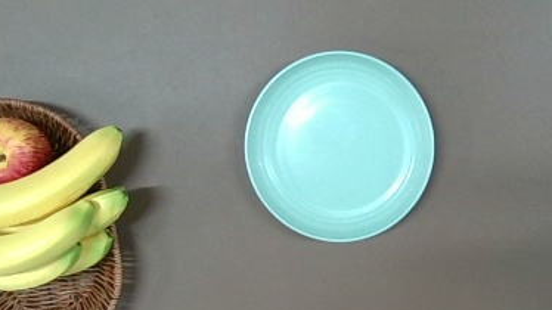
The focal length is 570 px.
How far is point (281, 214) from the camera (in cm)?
61.7
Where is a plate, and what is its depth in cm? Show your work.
Pixel: (341, 132)
Edges: (339, 52), (339, 241)
Span in pixels = 241 - 52 = 189 px
Actual span ~ 19.9 cm
Depth = focal length * actual span / span in pixels = 570 * 19.9 / 189 = 60.0 cm
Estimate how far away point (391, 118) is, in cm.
61.4
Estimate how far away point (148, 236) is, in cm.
64.4
